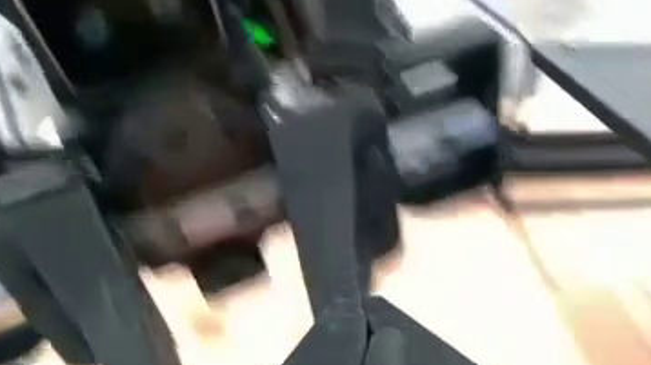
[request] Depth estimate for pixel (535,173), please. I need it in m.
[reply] ~0.606 meters
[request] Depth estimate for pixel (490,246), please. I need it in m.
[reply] ~0.499 meters
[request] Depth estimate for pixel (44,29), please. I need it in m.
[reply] ~0.141 meters
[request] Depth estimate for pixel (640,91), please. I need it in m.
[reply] ~0.387 meters
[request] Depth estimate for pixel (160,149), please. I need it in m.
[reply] ~0.160 meters
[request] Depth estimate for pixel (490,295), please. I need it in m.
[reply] ~0.445 meters
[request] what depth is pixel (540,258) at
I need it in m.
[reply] ~0.485 meters
